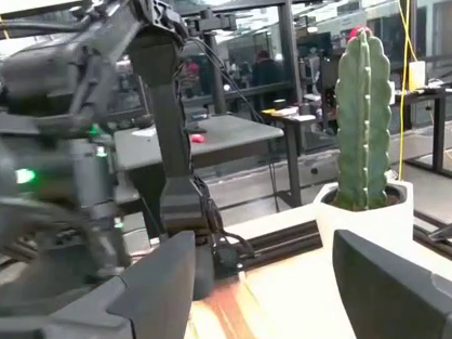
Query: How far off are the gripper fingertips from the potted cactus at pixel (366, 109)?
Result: I'd put it at 397mm.
